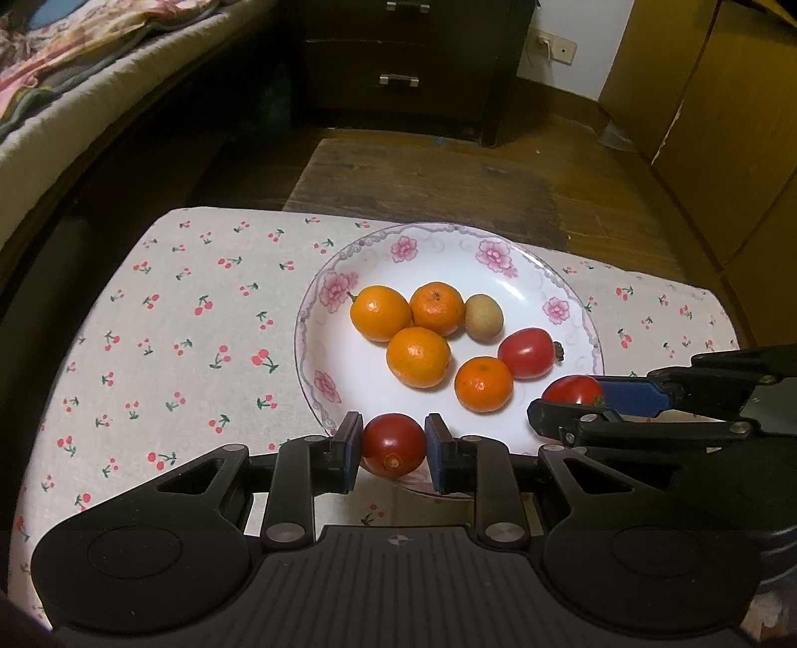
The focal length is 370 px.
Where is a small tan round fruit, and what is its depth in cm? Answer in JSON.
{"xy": [482, 311], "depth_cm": 22.4}
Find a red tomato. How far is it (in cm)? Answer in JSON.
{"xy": [394, 441], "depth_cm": 13.9}
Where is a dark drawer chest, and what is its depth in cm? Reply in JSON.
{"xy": [427, 66], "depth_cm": 71.0}
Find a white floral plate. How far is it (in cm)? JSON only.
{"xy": [341, 370], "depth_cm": 21.2}
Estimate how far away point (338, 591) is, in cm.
4.6
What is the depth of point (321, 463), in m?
0.106
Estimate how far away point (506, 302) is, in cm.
25.4
